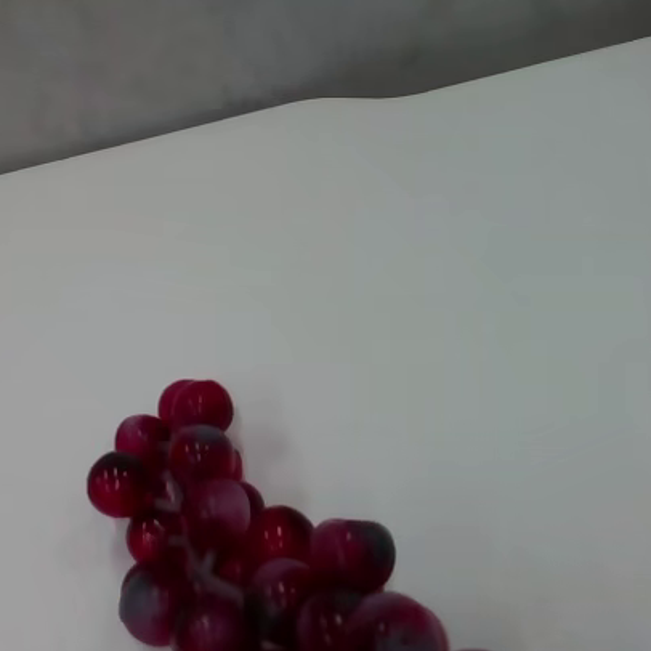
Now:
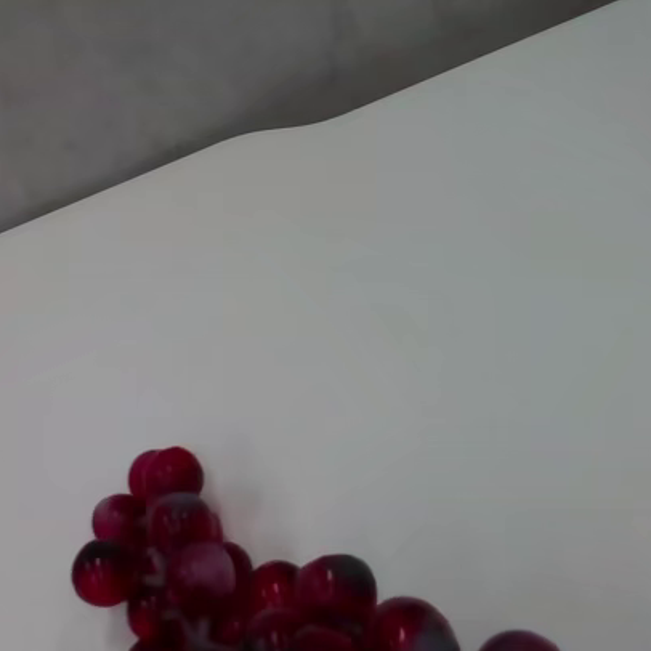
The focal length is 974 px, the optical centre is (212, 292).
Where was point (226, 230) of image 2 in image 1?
[285, 189]
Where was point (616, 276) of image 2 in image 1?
out of view
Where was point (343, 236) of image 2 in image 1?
[407, 211]
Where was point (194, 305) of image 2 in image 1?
[243, 257]
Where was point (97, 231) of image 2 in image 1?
[150, 173]
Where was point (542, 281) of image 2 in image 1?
[614, 280]
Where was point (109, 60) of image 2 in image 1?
[192, 0]
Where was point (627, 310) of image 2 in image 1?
out of view
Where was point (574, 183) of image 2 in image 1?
out of view
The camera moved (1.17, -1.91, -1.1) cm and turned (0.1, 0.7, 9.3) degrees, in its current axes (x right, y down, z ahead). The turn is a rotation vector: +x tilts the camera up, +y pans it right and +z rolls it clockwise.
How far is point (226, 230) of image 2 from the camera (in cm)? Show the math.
Same point in image 1: (285, 189)
Lens distortion: small
Without the rotation = (285, 189) rotated by (-0.1, -0.7, -9.3) degrees = (256, 181)
Parallax in y = 181 − 230 = -49 px
Pixels from centre = 181 − 292 = -111 px
Depth = (focal length × move down − pixels from centre × move ahead) / parallax = (974 × (-1.91) − (-111) × (-1.1)) / (-49) = (-1860.34 − 122.1) / (-49) = -1982.44 / (-49) = 40.5 cm
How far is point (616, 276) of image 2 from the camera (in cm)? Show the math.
Same point in image 1: out of view, so can't triangulate
Depth by eye ≈ 30.3 cm
